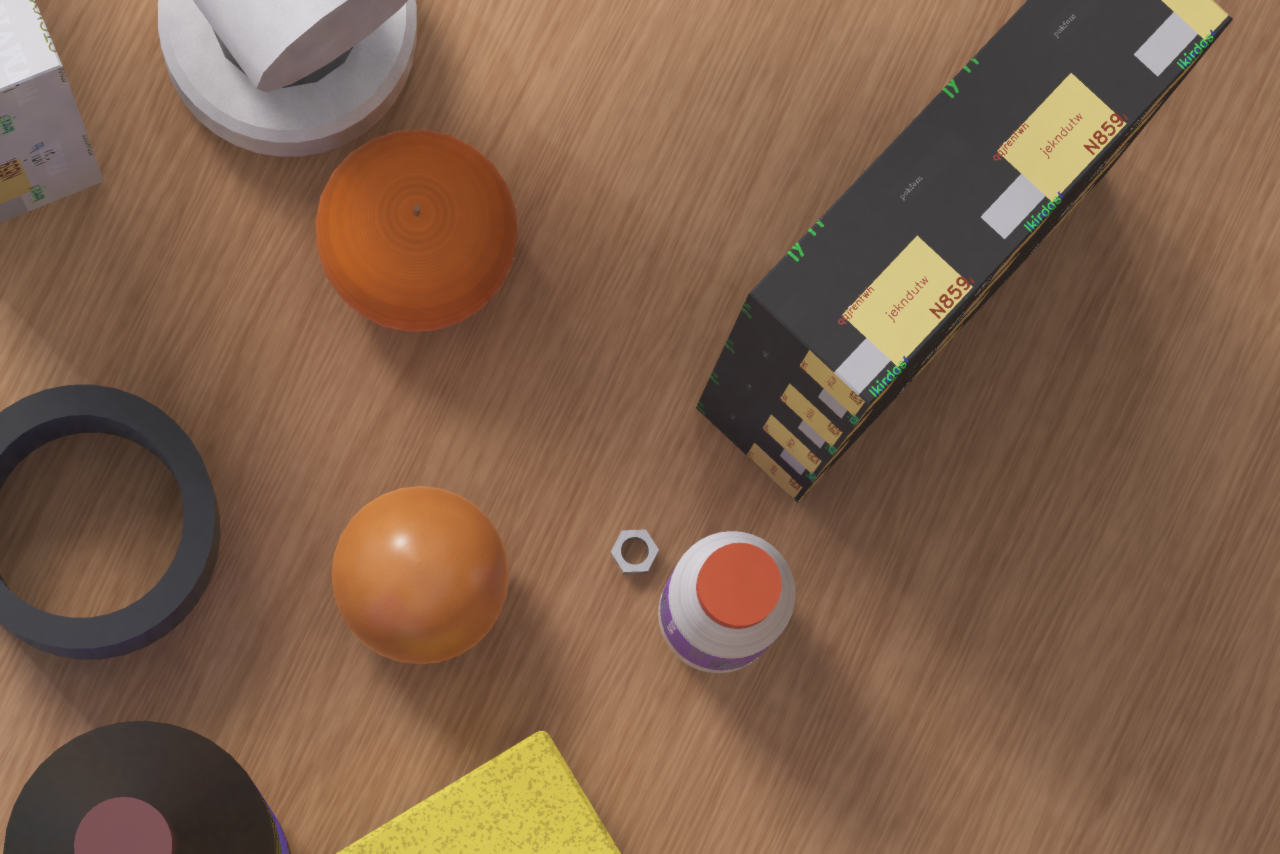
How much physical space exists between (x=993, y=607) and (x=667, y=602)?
14.3cm

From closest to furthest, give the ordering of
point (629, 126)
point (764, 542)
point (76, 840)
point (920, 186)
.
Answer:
point (76, 840), point (920, 186), point (764, 542), point (629, 126)

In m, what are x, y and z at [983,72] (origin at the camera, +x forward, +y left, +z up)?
(1.409, -0.113, 0.117)

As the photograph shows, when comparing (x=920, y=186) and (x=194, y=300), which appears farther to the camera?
(x=194, y=300)

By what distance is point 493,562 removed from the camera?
1590 mm

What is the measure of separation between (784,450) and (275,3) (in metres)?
0.258

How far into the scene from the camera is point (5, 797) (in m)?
1.620

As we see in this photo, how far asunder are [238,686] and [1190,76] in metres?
0.443

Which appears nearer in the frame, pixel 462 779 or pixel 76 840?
pixel 76 840

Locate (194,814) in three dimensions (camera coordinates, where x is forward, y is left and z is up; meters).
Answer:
(1.353, 0.141, -0.123)

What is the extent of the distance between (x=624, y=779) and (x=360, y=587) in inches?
5.28

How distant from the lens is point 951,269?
4.590 ft

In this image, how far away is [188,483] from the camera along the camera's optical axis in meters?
1.592

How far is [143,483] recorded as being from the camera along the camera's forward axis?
163.9 cm

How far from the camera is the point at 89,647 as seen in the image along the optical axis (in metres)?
1.582

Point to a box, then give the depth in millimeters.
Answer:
(943,223), 1401 millimeters

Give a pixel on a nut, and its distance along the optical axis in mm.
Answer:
(640, 537), 1638 mm

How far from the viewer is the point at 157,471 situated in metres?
1.640

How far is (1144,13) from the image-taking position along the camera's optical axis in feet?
4.641
